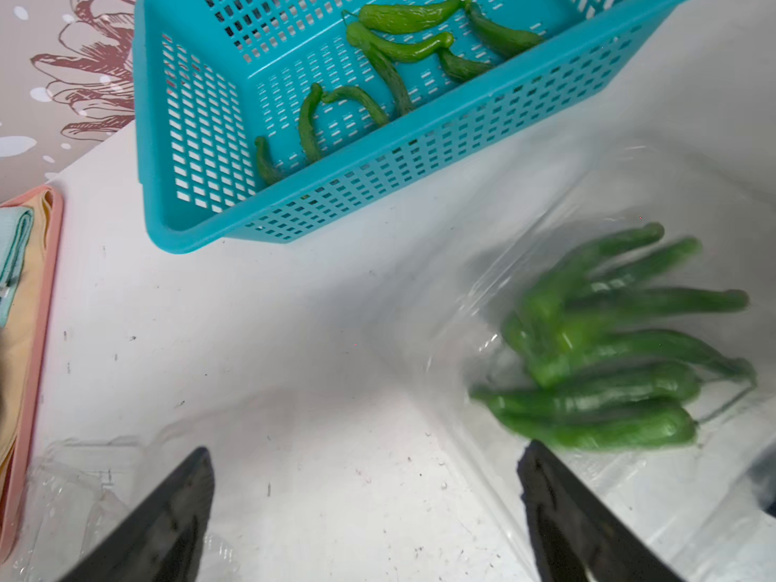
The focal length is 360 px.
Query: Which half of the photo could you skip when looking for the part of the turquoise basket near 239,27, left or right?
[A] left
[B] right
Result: B
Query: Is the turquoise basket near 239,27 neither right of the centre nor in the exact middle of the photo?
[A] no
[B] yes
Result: B
